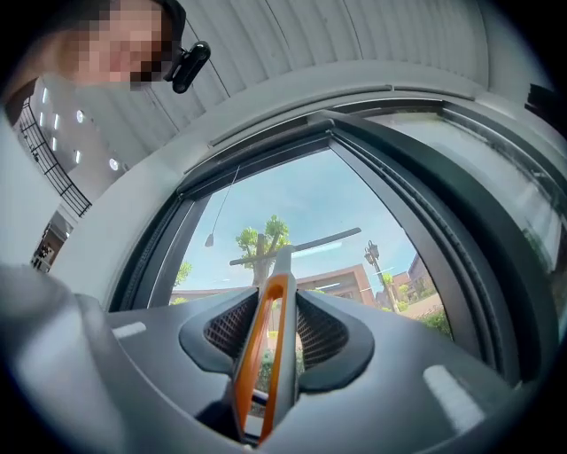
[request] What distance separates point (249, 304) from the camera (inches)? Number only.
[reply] 3
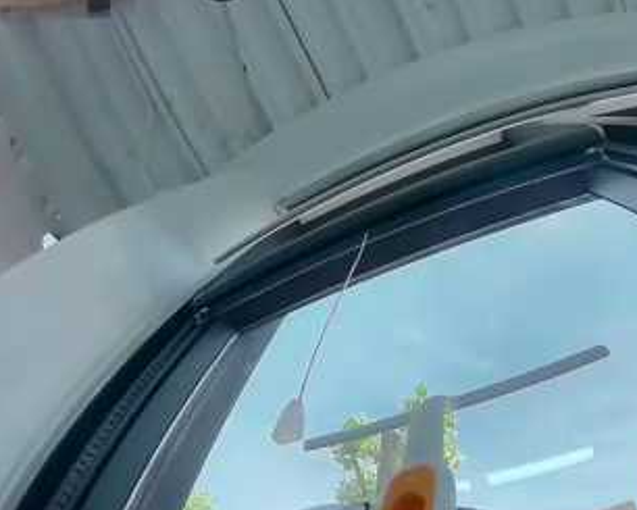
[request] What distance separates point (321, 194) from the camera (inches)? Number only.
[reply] 51
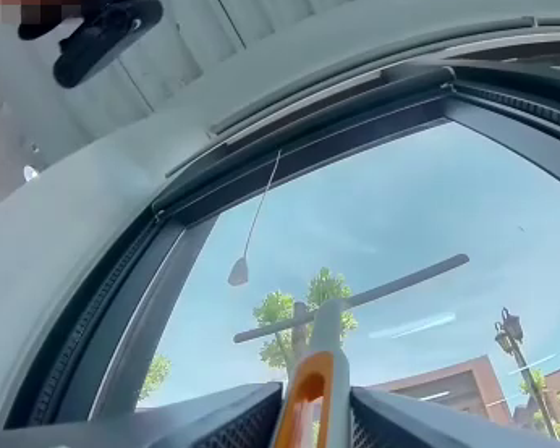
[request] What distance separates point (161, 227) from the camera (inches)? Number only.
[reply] 26
